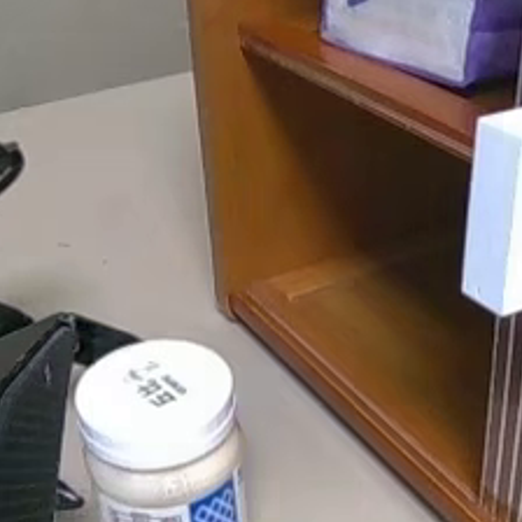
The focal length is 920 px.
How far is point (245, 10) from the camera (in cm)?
38.0
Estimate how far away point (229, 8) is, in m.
0.376
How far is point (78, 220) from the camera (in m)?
0.557
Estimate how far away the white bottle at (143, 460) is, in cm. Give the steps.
True size ≈ 4.7 cm
Edges: (88, 465), (240, 454)
Size in the image = sqrt((240 - 88)^2 + (465 - 454)^2) = 152 px
Depth = focal length * true size / size in the image = 920 * 4.7 / 152 = 28.4 cm
